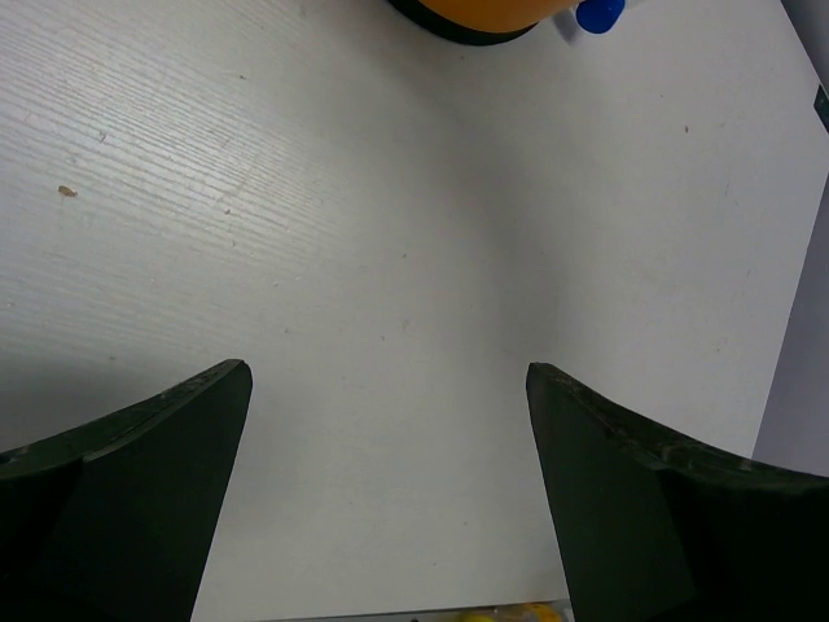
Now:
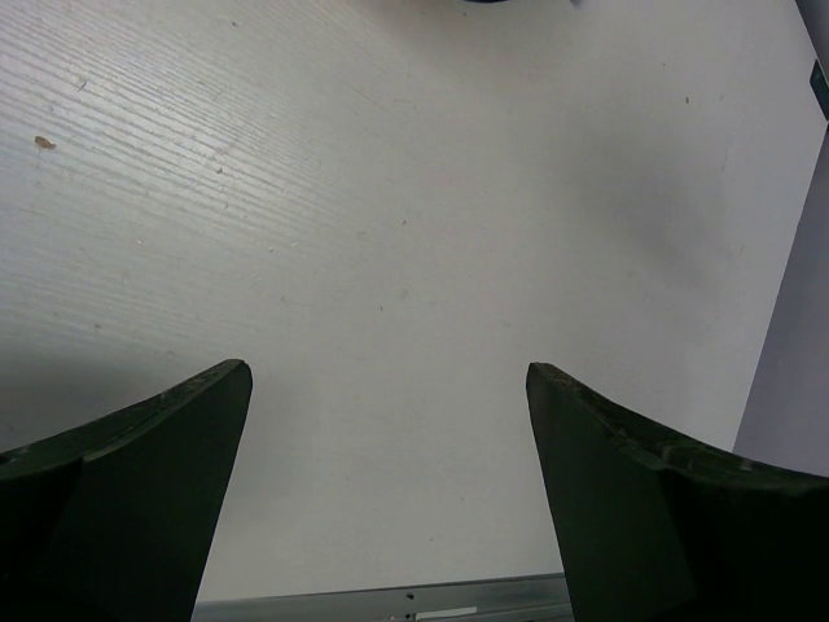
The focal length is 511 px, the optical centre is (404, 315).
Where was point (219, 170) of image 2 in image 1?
[227, 211]
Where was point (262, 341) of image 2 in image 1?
[267, 371]
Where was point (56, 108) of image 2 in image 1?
[78, 159]
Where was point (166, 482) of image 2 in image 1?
on the gripper
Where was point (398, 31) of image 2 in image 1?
[397, 76]
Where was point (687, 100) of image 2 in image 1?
[687, 129]
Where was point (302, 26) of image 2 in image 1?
[306, 76]
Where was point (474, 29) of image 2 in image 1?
[471, 71]
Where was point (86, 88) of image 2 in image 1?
[105, 141]
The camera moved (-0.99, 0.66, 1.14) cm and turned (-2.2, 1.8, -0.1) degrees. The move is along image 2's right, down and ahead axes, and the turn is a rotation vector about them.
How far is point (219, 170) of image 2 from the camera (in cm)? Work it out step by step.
In image 1: (227, 211)
Lens distortion: small
Without the rotation = (227, 211) rotated by (2.2, -1.8, 0.1) degrees = (207, 189)
Shift in y = 189 - 170 = 19 px
Pixels from centre = 189 - 315 = -126 px
Depth = (focal length · move down - pixels from centre · move ahead) / shift = (511 · 0.66 - (-126) · 1.14) / 19 = (337.26 - (-143.64)) / 19 = 480.9 / 19 = 25.3 cm
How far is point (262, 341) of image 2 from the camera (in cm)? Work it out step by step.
In image 1: (267, 371)
Lens distortion: small
Without the rotation = (267, 371) rotated by (2.2, -1.8, 0.1) degrees = (250, 351)
Shift in x = 250 - 262 = -12 px
Pixels from centre = 250 - 404 = -154 px
Depth = (focal length · move right - pixels from centre · move ahead) / shift = (511 · (-0.99) - (-154) · 1.14) / (-12) = (-505.89 - (-175.56)) / (-12) = -330.33 / (-12) = 27.5 cm
